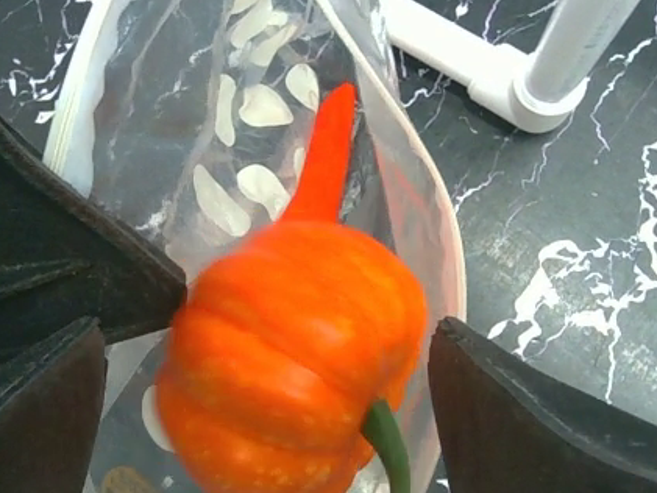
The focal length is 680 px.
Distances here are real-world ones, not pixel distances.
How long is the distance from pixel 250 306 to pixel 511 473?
0.242 ft

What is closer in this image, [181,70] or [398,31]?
[181,70]

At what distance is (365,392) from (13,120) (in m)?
0.361

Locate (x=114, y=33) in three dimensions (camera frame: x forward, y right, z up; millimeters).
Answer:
(146, -47, 47)

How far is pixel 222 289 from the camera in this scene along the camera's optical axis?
6.35 inches

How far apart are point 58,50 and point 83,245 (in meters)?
0.328

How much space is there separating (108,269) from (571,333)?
28.0 cm

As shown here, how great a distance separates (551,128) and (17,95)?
0.327 metres

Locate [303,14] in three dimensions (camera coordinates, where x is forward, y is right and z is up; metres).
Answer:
(0.175, -0.007, 0.060)

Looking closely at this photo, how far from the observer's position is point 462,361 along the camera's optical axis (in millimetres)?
126

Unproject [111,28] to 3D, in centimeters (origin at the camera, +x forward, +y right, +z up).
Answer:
(14.4, -4.8, 4.8)

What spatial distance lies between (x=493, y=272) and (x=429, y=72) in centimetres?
11.9

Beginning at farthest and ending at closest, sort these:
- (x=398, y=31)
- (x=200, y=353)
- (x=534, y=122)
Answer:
(x=398, y=31) > (x=534, y=122) > (x=200, y=353)

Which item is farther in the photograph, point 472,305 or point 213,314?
point 472,305

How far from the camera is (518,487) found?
9.8 cm

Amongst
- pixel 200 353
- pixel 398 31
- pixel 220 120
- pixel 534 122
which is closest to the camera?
pixel 200 353

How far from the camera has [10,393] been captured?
0.096m

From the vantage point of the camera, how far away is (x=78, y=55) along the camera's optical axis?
14.3cm

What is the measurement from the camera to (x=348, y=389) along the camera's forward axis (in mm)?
154

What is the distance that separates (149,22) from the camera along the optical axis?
0.500ft

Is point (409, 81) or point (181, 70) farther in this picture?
point (409, 81)

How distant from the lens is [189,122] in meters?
0.172

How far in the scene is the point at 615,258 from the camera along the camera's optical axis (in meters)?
0.368
